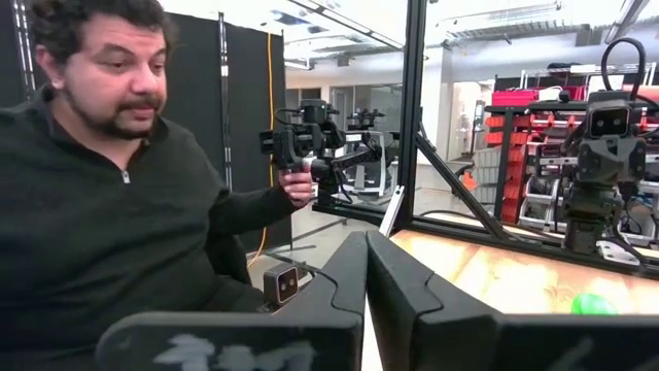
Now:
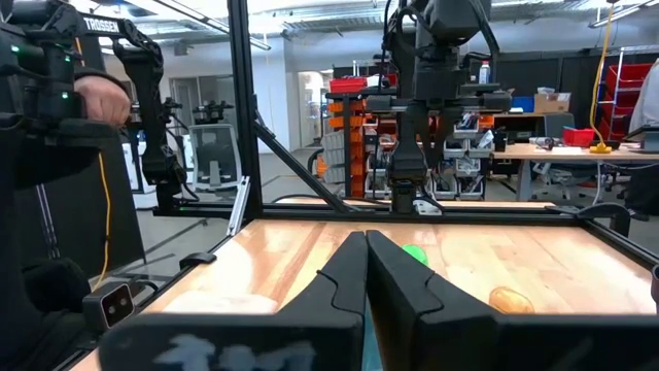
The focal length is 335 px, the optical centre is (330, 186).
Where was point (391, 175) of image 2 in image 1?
[568, 206]
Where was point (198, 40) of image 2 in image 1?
[360, 52]
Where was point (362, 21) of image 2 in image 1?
[539, 26]
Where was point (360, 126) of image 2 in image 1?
[523, 144]
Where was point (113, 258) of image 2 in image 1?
[268, 240]
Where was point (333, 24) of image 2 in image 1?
[501, 31]
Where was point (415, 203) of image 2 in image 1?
[599, 244]
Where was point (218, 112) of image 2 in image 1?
[369, 120]
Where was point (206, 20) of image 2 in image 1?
[370, 33]
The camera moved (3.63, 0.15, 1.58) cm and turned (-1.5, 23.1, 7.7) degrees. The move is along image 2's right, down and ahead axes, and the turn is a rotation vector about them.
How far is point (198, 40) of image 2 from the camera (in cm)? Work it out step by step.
Same point in image 1: (360, 52)
Lens distortion: small
Corrected for the turn = (360, 52) rotated by (1.5, -23.1, -7.7) degrees = (200, 40)
Shift in x = 200 - 198 = 2 px, too small to triangulate
Depth by eye ≈ 459.5 cm
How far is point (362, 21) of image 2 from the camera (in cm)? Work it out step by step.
Same point in image 1: (539, 26)
Lens distortion: small
Corrected for the turn = (539, 26) rotated by (1.5, -23.1, -7.7) degrees = (364, 22)
Shift in x = 364 - 362 = 2 px, too small to triangulate
Depth by eye ≈ 452.6 cm
